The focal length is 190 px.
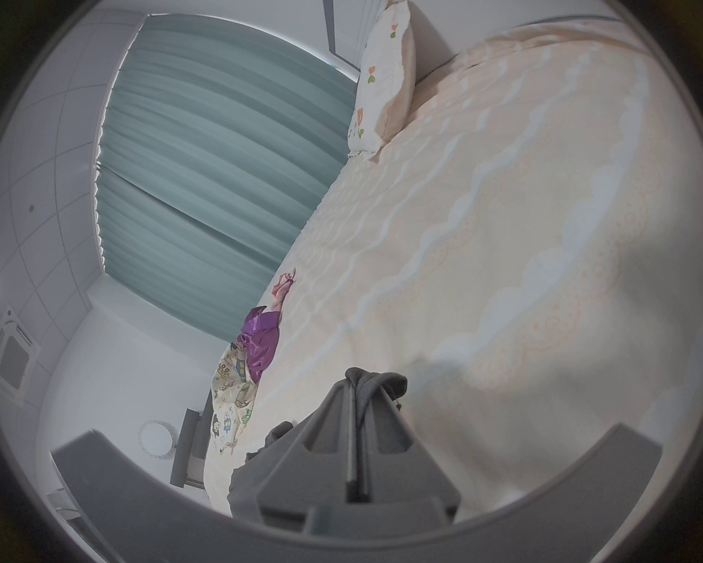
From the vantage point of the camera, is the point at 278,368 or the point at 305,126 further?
the point at 305,126

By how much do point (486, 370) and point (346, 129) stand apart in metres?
1.494

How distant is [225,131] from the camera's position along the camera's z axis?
3.207ft

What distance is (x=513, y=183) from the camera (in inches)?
3.40

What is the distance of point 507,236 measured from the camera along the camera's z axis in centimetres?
8.1

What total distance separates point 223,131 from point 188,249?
3.836ft

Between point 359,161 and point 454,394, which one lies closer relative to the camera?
point 454,394

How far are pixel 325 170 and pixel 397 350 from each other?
1.444 meters

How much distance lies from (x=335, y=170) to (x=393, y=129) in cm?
106.5

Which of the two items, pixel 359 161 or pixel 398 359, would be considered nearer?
pixel 398 359

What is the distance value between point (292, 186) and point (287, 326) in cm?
128.3

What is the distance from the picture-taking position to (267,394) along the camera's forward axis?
0.288 m

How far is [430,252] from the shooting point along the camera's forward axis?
129 mm

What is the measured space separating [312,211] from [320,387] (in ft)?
4.799

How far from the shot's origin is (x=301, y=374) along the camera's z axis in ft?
0.692

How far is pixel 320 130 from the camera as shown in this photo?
108.0 centimetres

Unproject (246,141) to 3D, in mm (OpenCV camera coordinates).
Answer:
(-750, -1001, 1057)

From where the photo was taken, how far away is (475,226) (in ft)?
0.337

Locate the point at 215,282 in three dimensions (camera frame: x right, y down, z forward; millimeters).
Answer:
(-1462, 5, 1776)

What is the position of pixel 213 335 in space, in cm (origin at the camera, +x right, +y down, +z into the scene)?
(-200.2, 77.4, 234.2)

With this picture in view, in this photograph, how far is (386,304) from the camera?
146 mm

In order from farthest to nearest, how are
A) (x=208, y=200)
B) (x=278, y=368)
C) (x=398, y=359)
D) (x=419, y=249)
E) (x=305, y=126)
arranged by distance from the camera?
1. (x=208, y=200)
2. (x=305, y=126)
3. (x=278, y=368)
4. (x=419, y=249)
5. (x=398, y=359)

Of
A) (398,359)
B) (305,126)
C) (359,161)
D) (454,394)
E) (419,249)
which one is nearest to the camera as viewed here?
(454,394)
